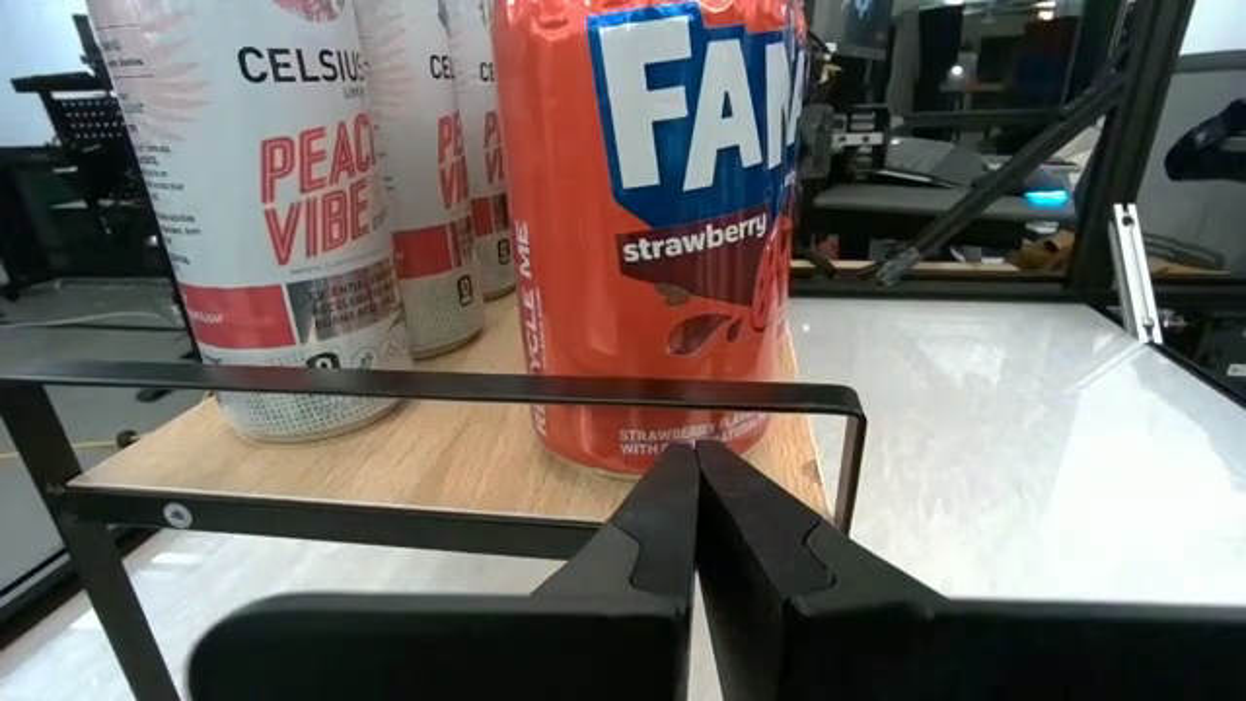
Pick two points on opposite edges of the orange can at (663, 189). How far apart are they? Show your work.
Real size: about 6.1 cm
Opposite edges: (511, 189), (793, 189)
Size in pixels = 793 - 511 = 282 px
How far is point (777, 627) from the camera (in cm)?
6.1
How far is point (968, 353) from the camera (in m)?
0.57
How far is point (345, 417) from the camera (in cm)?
17.9
